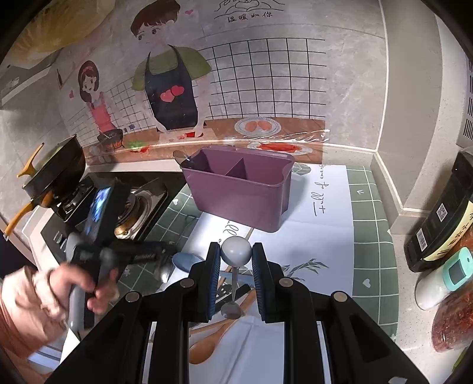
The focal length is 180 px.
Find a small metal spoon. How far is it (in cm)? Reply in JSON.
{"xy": [236, 251], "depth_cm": 10.9}
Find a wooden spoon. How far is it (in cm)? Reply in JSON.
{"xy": [207, 346], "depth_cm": 18.9}
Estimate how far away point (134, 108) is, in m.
0.47
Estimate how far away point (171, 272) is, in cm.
28.5
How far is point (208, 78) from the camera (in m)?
0.36
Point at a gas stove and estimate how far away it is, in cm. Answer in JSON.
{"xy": [133, 203], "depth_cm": 38.1}
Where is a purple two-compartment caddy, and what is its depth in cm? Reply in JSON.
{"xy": [236, 192], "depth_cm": 28.1}
